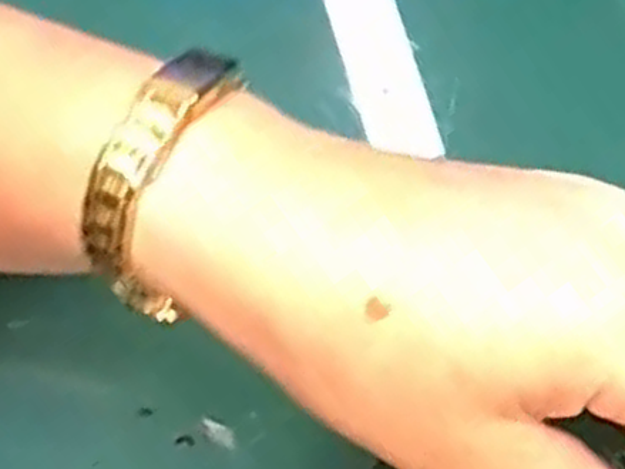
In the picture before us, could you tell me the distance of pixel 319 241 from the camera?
0.203 m

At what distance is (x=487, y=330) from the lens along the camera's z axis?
191mm

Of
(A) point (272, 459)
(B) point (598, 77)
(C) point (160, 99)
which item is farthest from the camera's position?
(B) point (598, 77)

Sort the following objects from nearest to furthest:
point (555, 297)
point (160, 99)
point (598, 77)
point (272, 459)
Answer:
point (555, 297) < point (160, 99) < point (272, 459) < point (598, 77)

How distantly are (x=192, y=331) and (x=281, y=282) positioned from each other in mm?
144

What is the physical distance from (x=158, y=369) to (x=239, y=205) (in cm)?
14.0

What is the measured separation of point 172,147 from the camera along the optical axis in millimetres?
211

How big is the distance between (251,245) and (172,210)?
0.017m

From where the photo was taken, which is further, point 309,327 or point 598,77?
point 598,77

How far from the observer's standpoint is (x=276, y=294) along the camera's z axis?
203 millimetres

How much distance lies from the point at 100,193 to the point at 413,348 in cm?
6.7

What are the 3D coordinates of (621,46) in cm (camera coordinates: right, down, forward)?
(17.7, -10.8, 59.0)

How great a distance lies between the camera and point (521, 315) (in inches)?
7.47

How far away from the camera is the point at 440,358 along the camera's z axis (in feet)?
0.644

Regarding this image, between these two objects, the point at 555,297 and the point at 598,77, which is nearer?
the point at 555,297

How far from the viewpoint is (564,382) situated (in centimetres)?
19.6

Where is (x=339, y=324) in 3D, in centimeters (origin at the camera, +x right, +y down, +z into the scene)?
(0.5, 1.7, 20.1)

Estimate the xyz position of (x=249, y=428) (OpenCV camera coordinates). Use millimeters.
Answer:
(-19, 60, 326)

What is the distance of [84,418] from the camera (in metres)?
0.323

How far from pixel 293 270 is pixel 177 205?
2.6 cm

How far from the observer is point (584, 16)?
0.563 m

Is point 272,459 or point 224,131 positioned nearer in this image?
point 224,131
